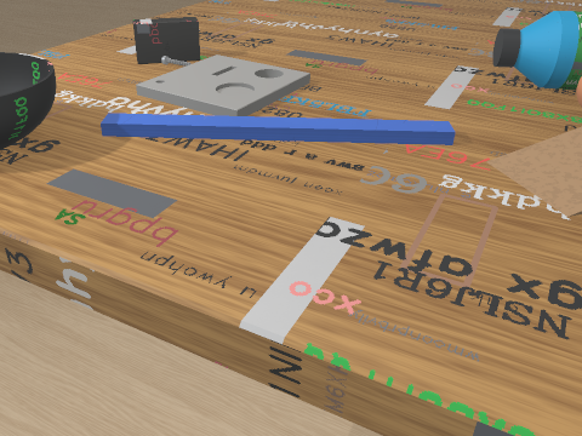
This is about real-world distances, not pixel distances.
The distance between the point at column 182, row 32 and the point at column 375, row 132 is 23.5 centimetres.
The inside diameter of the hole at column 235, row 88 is 3.0 centimetres.
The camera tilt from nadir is 58°.
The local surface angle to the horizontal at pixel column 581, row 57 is 84°.
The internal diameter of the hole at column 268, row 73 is 2.4 centimetres.
